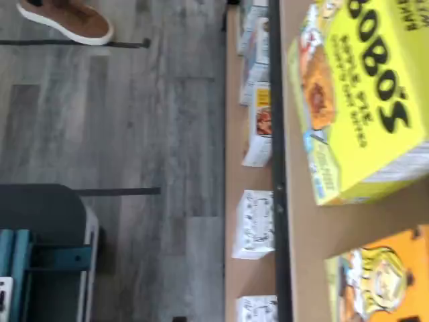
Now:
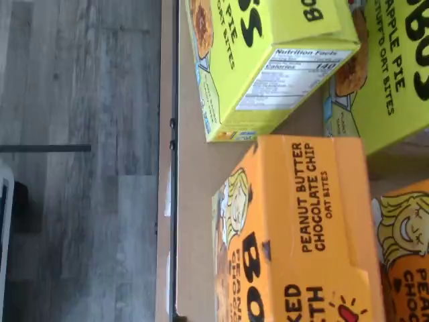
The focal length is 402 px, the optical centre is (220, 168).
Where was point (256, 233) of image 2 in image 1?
[423, 317]
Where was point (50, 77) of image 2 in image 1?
[124, 125]
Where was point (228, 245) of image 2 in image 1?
[367, 317]
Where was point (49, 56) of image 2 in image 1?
[123, 105]
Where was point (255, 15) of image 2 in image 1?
[400, 107]
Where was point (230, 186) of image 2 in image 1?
[364, 259]
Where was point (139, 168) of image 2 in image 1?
[205, 209]
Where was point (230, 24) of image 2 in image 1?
[362, 108]
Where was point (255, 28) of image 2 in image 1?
[398, 118]
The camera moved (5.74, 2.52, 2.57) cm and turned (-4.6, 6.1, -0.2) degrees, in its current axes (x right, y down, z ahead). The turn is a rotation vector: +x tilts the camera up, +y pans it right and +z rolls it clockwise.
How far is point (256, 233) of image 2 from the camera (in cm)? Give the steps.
Match in image 1: (423, 317)
Lens distortion: small
Corrected for the turn = (423, 317) rotated by (4.6, -6.1, 0.2) degrees = (367, 276)
Shift in x = 367 - 256 = 111 px
Pixels from centre = 367 - 220 = 147 px
Depth = (focal length * move right - pixels from centre * move ahead) / shift = (402 * 5.74 - 147 * 2.57) / 111 = (2307.48 - 377.79) / 111 = 1929.69 / 111 = 17.4 cm
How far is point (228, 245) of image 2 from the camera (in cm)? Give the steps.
Match in image 1: (367, 317)
Lens distortion: small
Corrected for the turn = (367, 317) rotated by (4.6, -6.1, 0.2) degrees = (317, 278)
Shift in x = 317 - 228 = 89 px
Pixels from centre = 317 - 220 = 97 px
Depth = (focal length * move right - pixels from centre * move ahead) / shift = (402 * 5.74 - 97 * 2.57) / 89 = (2307.48 - 249.29) / 89 = 2058.19 / 89 = 23.1 cm
